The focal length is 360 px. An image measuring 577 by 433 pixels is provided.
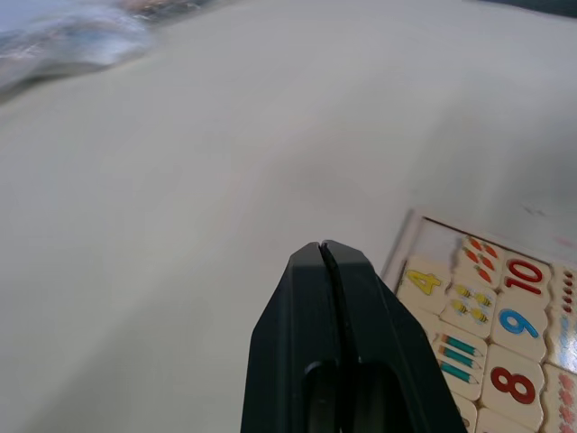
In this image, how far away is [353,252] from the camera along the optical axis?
0.085 m

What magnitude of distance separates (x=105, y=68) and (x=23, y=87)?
0.079 m

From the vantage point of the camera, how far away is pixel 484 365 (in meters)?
0.183

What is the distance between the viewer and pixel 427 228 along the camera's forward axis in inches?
9.69

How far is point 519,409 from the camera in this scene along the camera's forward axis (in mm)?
170

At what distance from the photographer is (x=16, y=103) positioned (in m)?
0.341

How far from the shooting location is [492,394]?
17.4 centimetres

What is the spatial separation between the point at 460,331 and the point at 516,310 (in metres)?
0.039

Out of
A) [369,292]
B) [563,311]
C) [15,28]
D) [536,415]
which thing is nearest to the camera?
[369,292]

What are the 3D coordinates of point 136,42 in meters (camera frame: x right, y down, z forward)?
(-0.168, -0.193, 0.391)

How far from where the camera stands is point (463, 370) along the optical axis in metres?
0.182

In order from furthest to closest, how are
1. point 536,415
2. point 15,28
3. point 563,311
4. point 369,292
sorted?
point 15,28, point 563,311, point 536,415, point 369,292

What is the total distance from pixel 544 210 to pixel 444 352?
0.152 metres

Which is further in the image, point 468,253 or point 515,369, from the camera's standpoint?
point 468,253

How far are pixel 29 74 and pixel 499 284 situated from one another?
0.431 metres

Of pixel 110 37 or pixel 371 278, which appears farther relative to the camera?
pixel 110 37

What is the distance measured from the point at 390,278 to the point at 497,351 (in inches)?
2.63

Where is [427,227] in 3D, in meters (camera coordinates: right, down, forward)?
(0.097, 0.008, 0.247)

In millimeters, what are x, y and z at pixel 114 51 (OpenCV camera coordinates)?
(-188, -178, 380)

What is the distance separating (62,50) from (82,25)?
4.4cm

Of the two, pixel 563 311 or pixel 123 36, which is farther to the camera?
pixel 123 36

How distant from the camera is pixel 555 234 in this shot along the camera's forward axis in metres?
0.247

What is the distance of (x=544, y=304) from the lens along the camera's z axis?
0.681 ft
